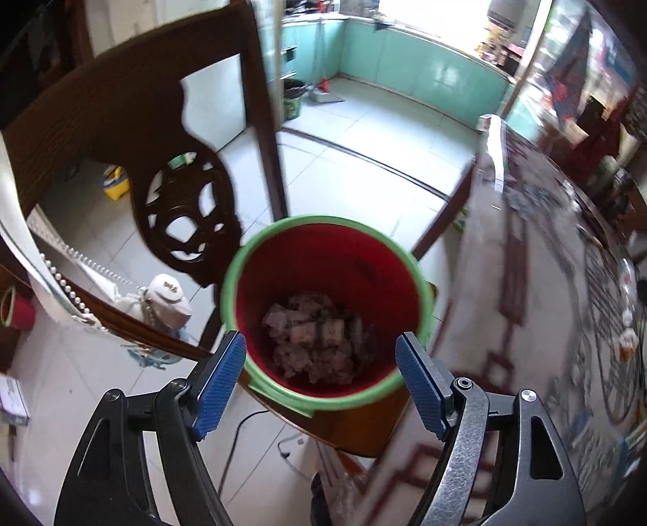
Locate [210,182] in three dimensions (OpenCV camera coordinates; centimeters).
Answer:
(-15.2, -11.7, 31.0)

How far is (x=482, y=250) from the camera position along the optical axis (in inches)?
9.86

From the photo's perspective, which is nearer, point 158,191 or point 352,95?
point 158,191

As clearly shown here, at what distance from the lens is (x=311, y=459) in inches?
27.55

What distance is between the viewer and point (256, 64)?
26.2 centimetres

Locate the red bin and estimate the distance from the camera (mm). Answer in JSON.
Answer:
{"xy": [251, 259], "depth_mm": 305}

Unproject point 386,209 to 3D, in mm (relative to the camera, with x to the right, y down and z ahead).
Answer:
(351, -294, 1237)

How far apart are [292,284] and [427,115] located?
2314 millimetres

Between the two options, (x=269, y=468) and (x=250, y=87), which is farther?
(x=269, y=468)

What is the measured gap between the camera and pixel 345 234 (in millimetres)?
348

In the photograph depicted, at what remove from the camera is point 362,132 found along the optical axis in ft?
5.170

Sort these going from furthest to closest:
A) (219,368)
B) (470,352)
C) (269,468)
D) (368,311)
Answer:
(269,468), (368,311), (470,352), (219,368)

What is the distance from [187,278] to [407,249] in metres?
1.029

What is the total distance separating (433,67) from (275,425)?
2.910 meters

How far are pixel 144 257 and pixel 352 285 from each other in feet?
3.632

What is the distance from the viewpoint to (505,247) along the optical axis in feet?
0.789

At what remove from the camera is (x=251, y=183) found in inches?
49.96

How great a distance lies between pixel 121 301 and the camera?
27.8 centimetres
